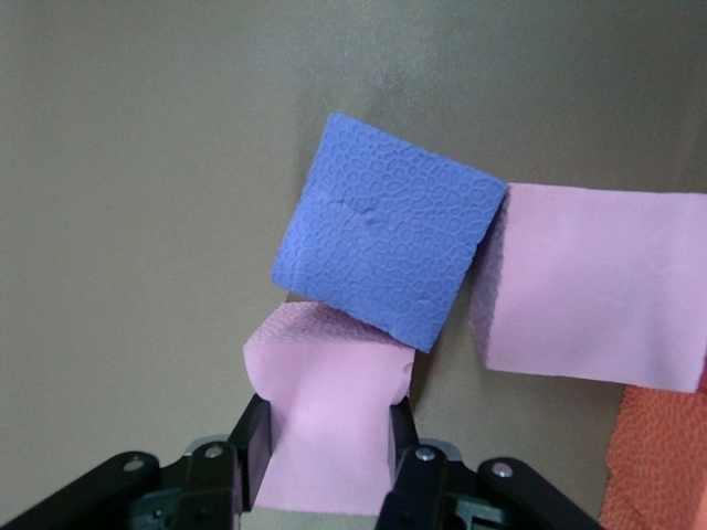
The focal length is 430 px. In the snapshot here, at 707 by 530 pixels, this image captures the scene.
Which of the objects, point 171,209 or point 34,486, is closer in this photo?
point 171,209

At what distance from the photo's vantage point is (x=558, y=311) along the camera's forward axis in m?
0.128

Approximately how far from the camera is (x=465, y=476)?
0.376 ft

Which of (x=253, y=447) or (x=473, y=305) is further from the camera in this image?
(x=473, y=305)

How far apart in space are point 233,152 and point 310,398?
0.119 m

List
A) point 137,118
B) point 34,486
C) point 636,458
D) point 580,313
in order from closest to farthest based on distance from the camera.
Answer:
point 580,313 < point 636,458 < point 137,118 < point 34,486

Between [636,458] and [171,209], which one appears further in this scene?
[171,209]

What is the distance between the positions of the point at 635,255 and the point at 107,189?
8.87 inches

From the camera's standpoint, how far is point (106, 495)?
9.6 cm

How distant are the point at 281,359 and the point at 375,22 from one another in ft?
0.470

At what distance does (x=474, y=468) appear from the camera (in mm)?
205

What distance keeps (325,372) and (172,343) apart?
4.53 inches

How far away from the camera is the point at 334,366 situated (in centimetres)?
14.0

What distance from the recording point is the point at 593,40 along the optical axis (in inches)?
6.63

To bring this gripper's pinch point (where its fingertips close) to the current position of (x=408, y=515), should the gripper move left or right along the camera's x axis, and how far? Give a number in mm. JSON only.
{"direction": "right", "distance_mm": 21}

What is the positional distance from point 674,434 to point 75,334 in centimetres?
27.5

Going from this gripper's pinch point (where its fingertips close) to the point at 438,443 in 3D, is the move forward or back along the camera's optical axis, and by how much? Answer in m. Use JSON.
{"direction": "back", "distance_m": 0.019}

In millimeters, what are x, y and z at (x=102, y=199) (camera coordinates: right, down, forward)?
(-127, -35, 212)

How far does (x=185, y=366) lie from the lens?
0.220m

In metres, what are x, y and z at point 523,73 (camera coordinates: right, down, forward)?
(0.068, -0.081, 0.174)

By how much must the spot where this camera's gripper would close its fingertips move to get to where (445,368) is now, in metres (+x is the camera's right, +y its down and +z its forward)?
(0.052, -0.016, 0.035)

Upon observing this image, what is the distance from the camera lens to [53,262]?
222 mm

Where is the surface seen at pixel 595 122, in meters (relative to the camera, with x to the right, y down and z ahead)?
(0.097, -0.060, 0.173)

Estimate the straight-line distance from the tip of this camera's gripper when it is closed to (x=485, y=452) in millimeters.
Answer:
85

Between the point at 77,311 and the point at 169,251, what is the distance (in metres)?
0.065

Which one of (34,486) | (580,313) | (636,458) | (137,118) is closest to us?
(580,313)

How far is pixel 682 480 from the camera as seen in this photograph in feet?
0.468
